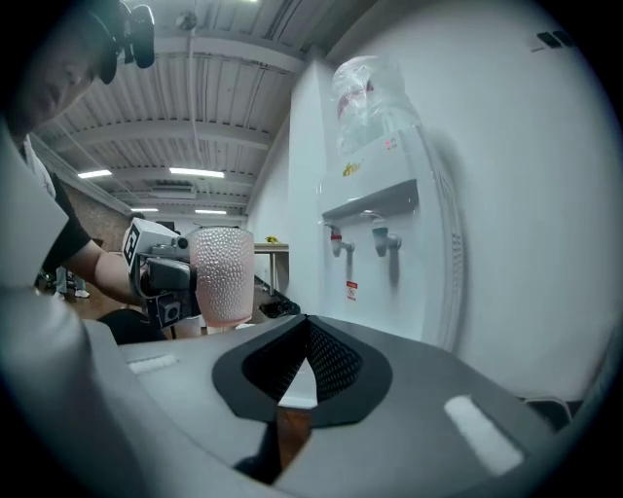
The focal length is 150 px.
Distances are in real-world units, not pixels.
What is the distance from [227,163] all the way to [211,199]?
1.887 metres

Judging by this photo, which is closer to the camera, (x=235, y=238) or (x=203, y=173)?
(x=235, y=238)

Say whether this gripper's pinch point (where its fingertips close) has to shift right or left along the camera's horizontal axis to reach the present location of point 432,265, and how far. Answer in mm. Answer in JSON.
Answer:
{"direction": "right", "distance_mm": 176}

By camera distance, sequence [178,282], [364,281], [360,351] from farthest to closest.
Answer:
[364,281], [178,282], [360,351]

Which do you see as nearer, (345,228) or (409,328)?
(409,328)

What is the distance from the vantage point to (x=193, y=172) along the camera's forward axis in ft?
8.337

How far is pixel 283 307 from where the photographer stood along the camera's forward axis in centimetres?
95.1

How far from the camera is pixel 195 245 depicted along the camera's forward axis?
127 mm

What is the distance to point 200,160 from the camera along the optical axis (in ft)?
8.840

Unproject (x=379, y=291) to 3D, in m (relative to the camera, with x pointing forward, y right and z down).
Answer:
(0.271, 0.140, 0.096)

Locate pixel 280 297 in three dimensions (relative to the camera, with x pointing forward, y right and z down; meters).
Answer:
(2.021, -0.405, 0.770)

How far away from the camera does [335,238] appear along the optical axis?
0.317 metres

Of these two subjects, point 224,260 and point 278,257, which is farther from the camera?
point 278,257

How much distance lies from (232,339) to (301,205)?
37.16 inches

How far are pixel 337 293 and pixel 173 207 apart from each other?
651.8 centimetres

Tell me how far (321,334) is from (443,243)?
0.194 metres

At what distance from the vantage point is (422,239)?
0.645ft

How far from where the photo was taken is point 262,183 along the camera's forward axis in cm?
324.6

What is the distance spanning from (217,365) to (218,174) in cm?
372.0

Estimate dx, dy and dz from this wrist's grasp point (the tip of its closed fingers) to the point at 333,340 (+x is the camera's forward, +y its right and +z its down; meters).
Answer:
(-0.038, 0.020, -0.002)

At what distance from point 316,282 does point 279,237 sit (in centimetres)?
146.7

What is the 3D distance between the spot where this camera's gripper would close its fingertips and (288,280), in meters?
1.756

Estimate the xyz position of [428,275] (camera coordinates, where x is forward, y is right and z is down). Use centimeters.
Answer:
(16.9, 16.7, 4.5)

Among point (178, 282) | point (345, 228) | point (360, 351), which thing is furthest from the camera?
point (345, 228)

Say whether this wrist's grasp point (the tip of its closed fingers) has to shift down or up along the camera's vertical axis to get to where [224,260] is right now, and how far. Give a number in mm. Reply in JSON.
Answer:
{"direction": "up", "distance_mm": 37}

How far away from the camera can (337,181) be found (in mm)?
332

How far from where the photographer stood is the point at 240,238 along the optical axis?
5.80 inches
